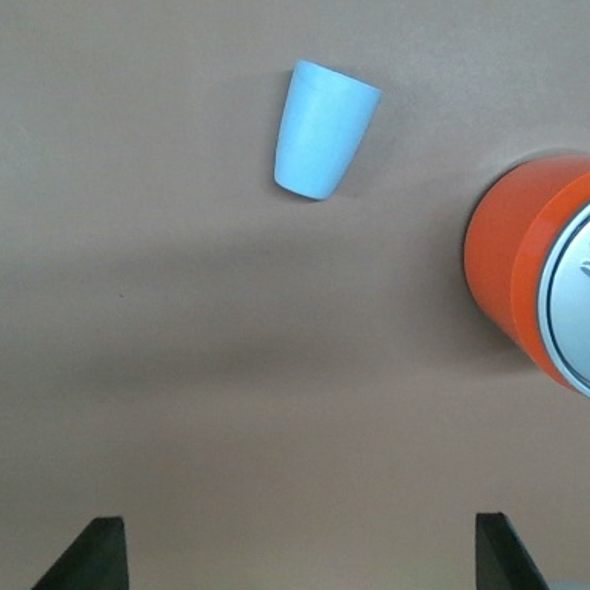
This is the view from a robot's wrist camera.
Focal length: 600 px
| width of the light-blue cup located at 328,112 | 7.0cm. |
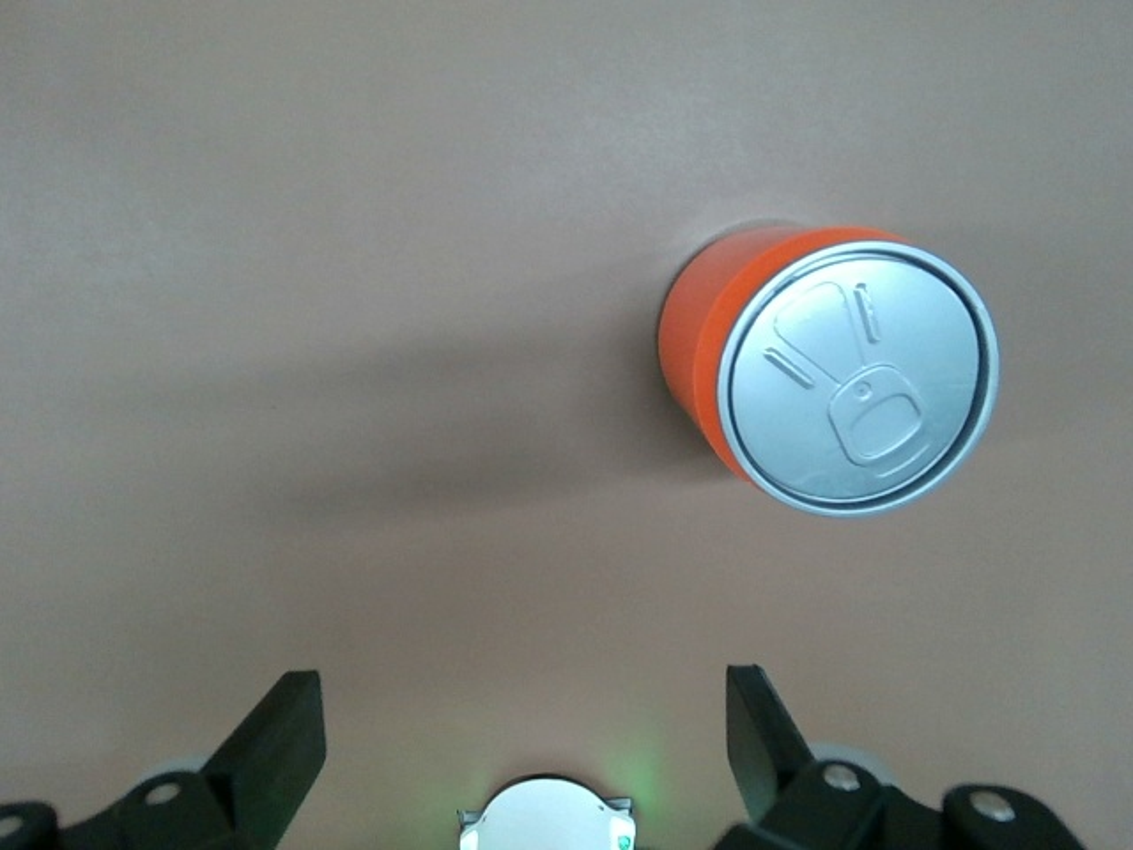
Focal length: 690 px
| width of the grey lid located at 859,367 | 16.1cm. |
